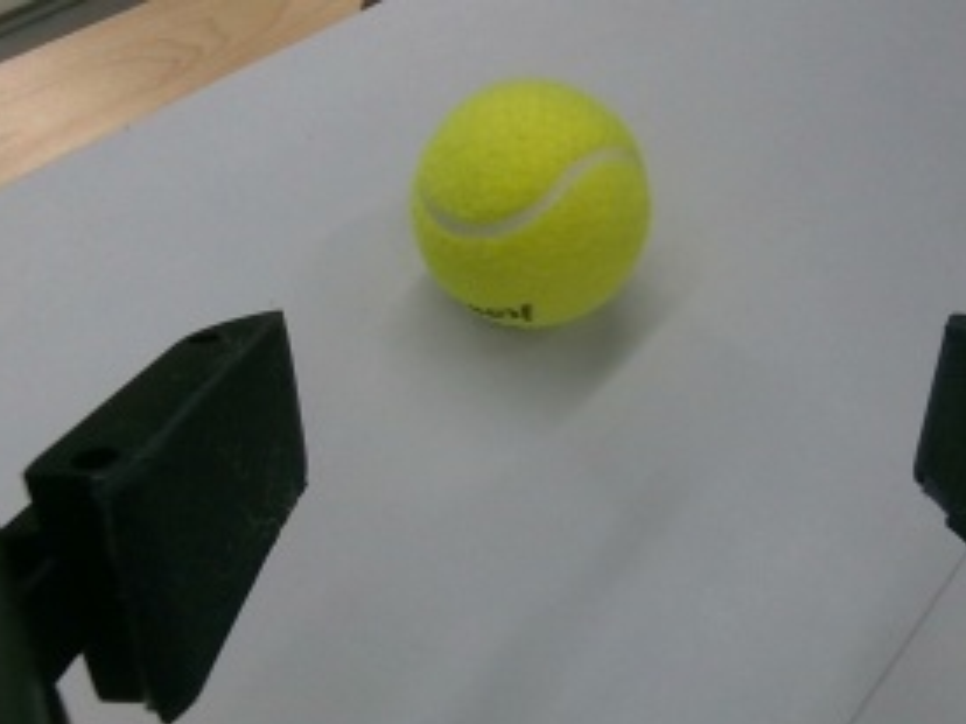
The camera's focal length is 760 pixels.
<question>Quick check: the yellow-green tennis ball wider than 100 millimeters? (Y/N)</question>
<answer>N.</answer>
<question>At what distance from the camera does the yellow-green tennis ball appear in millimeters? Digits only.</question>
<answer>182</answer>
